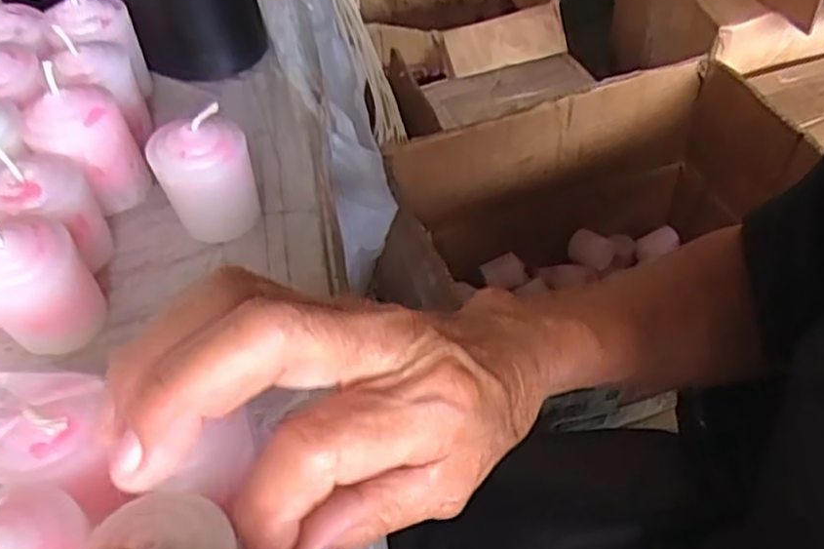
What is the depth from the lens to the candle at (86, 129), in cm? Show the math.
Edge pixels: (36, 98), (147, 197)
True size across the view ≈ 6.3 cm
Apparent size = sqrt((147 - 36)^2 + (197 - 98)^2) = 149 px
Focal length ≈ 720 px
Depth = focal length * true size / apparent size = 720 * 6.3 / 149 = 30.4 cm
